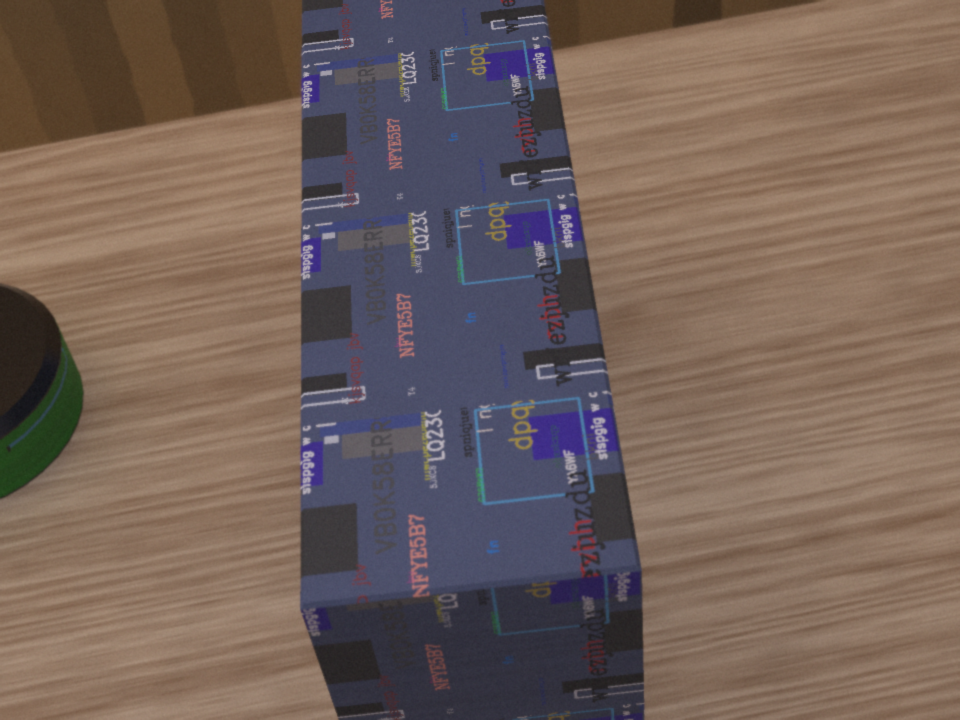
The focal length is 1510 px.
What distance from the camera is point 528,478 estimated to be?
261mm

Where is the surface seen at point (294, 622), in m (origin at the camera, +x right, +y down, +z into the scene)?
(-0.059, 0.084, 0.481)

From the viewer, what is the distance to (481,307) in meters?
0.288

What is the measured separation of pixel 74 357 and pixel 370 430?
322mm

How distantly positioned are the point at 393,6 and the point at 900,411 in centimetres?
25.0

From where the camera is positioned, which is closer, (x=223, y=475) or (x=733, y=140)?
(x=223, y=475)

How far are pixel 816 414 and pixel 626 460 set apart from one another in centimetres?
6.8

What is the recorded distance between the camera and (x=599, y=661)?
26.9 cm

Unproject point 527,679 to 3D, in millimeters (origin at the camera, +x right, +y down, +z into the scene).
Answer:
(9, 58, 272)

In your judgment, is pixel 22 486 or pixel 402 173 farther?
pixel 22 486

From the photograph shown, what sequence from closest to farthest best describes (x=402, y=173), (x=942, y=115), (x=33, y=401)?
(x=402, y=173)
(x=33, y=401)
(x=942, y=115)

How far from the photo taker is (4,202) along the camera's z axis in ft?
2.048

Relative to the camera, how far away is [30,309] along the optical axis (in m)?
0.533

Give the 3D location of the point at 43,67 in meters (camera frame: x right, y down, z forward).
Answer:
(-0.232, -0.155, 0.799)

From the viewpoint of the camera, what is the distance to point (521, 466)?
0.862ft

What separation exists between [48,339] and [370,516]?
29.8 centimetres

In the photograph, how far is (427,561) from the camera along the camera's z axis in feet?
0.826

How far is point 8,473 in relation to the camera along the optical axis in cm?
51.3

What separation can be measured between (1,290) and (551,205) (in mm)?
301

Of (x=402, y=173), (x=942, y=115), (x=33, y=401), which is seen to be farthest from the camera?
(x=942, y=115)

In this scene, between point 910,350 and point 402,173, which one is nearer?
point 402,173

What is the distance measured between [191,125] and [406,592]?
0.435 meters

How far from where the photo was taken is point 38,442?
1.694ft
